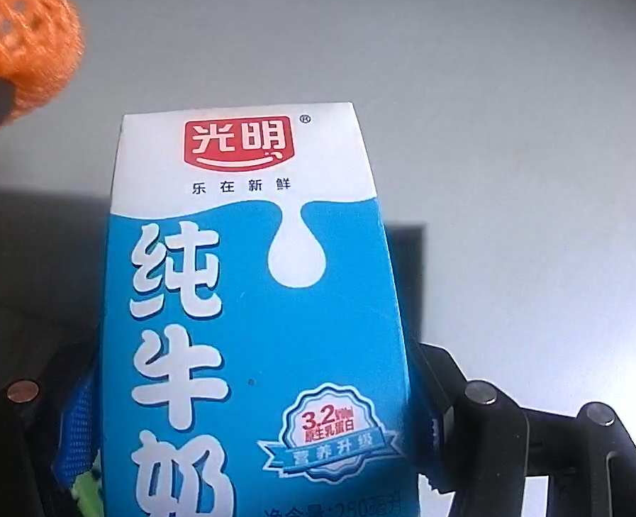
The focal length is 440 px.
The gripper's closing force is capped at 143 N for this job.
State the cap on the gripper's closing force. 143 N
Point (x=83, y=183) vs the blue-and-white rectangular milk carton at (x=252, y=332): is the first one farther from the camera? Yes
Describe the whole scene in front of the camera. A blue and white milk carton with large white Chinese lettering and a red logo stands out in front of a plain grey surface. Black gripper parts are visible on both sides of it near the bottom. An orange, mesh-textured object is partly in view at the top left.
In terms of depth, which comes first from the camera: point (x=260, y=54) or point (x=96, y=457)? point (x=96, y=457)
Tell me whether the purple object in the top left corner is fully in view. The object in that corner is orange, not purple, and it is only partly in view.
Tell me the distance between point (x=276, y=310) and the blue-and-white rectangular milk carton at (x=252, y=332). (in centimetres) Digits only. 0.6
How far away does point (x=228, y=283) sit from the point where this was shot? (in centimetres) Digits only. 8.8
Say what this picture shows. It shows a blue and white carton of milk between black gripper fingers, with part of an orange textured object in the upper left corner.
